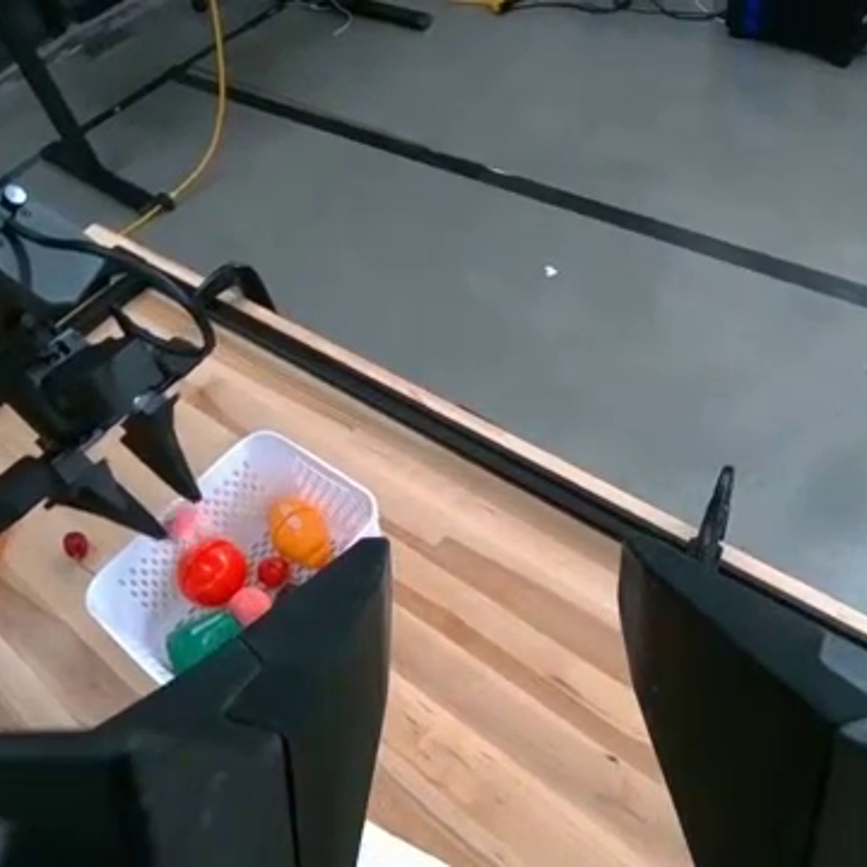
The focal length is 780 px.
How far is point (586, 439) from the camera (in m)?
1.79
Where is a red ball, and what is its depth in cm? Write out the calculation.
Location: (210, 571)
Opposite edges: (177, 570), (249, 570)
Apparent size = 249 − 177 = 72 px
Physical size ≈ 5.6 cm
Depth = focal length × physical size / apparent size = 780 × 5.6 / 72 = 60.7 cm
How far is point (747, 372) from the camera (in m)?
1.85
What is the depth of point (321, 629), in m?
0.08
